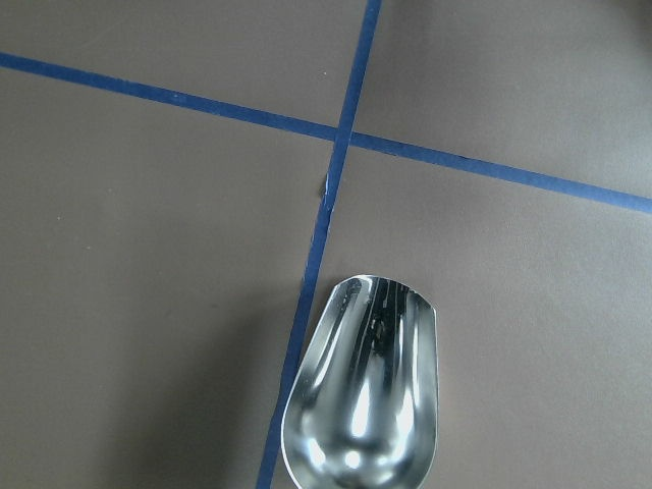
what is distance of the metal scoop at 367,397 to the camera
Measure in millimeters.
311 millimeters.

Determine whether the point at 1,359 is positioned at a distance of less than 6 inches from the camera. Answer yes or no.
No.

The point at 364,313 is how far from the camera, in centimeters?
32.1 centimeters.

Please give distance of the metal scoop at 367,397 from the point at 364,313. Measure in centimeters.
5.5 centimeters.

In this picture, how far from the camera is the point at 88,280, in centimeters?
33.3 centimeters.

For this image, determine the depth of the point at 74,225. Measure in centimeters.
33.4 centimeters.

